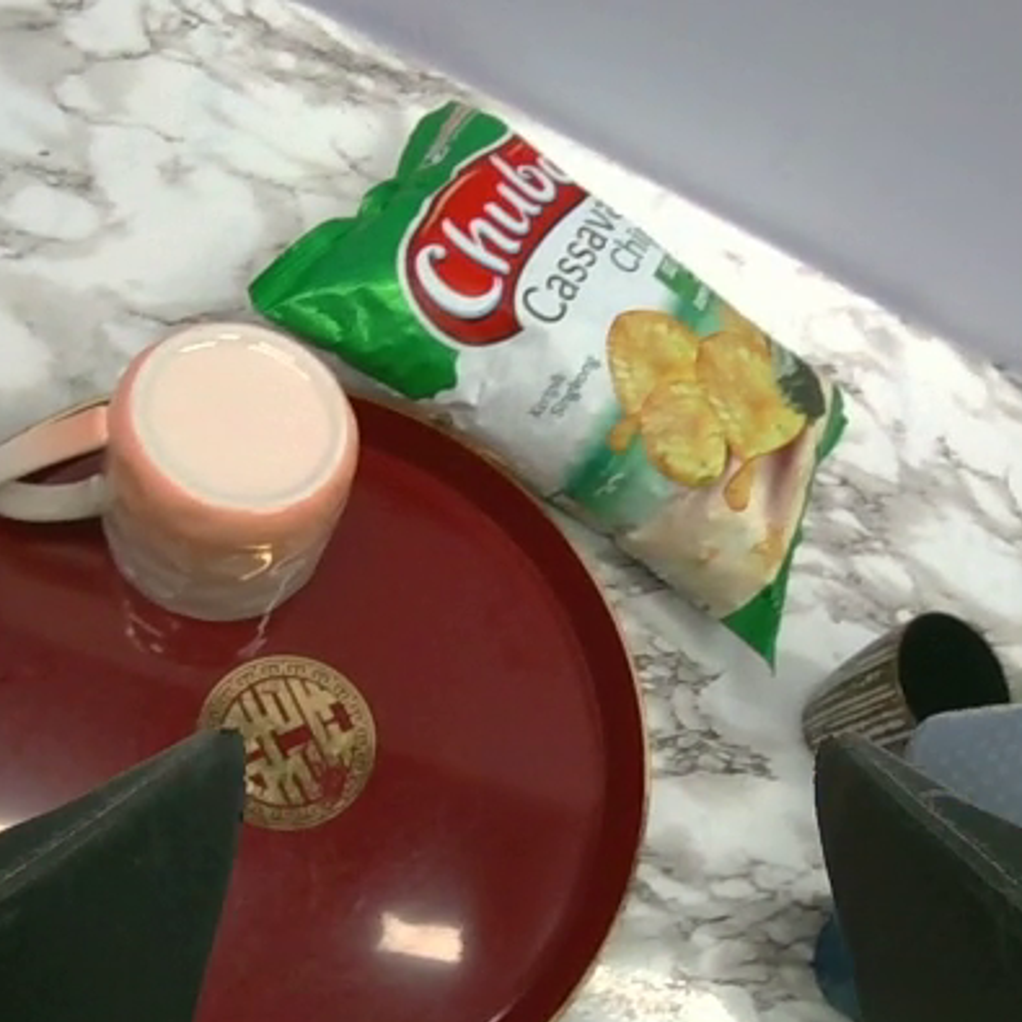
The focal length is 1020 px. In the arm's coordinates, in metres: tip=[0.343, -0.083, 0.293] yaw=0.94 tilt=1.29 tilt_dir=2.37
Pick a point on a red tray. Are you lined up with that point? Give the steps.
Red tray: pixel (435, 865)
Where the gripper would land if lowered straight down: (249, 931)
Error right in the picture ≈ 0.070 m
Error up in the picture ≈ 0.029 m
Picture right, in the arm's axes = (cos(yaw), sin(yaw)) = (cos(0.94), sin(0.94)) = (0.590, 0.808)
Picture up, in the arm's axes = (-sin(yaw), cos(yaw)) = (-0.808, 0.590)
Move = error right × picture right + error up × picture up = 0.070 × (0.590, 0.808) + 0.029 × (-0.808, 0.590) = (0.018, 0.074) m
Target = tip + move = (0.343, -0.083) + (0.018, 0.074) = (0.361, -0.009) m
Length of the move = √(0.018² + 0.074²) = 0.076 m
Lined up (within 0.02 m)? 0.076 ≥ 0.02, so no
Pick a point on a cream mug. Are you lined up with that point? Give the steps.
Cream mug: pixel (216, 492)
Where the gripper would land if lowered straight down: (249, 931)
Error right in the picture ≈ -0.039 m
Error up in the picture ≈ 0.129 m
Picture right, in the arm's axes = (cos(yaw), sin(yaw)) = (cos(0.94), sin(0.94)) = (0.590, 0.808)
Picture up, in the arm's axes = (-sin(yaw), cos(yaw)) = (-0.808, 0.590)
Move = error right × picture right + error up × picture up = -0.039 × (0.590, 0.808) + 0.129 × (-0.808, 0.590) = (-0.127, 0.045) m
Target = tip + move = (0.343, -0.083) + (-0.127, 0.045) = (0.216, -0.038) m
Length of the move = √((-0.127)² + 0.045²) = 0.135 m
Lined up (within 0.02 m)? 0.135 ≥ 0.02, so no
